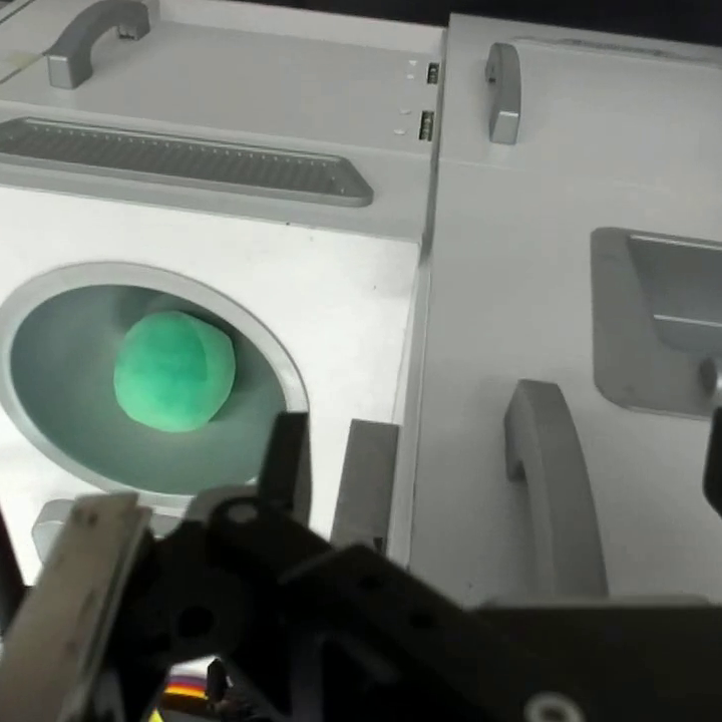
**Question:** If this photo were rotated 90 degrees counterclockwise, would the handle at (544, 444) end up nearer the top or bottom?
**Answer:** Top.

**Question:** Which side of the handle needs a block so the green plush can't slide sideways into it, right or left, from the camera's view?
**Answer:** Left.

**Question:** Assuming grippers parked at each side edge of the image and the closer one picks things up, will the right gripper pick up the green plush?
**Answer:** No.

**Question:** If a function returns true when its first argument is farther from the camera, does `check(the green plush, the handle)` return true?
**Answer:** Yes.

